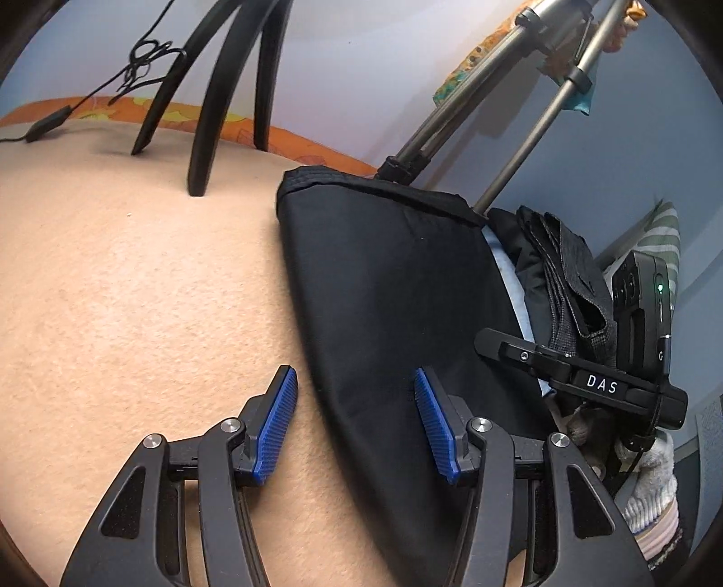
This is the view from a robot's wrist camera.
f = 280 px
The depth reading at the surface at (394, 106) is 21 centimeters.
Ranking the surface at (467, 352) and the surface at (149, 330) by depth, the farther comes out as the surface at (467, 352).
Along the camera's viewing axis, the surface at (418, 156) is 24 centimeters out.
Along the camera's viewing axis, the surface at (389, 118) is 22 centimeters out.
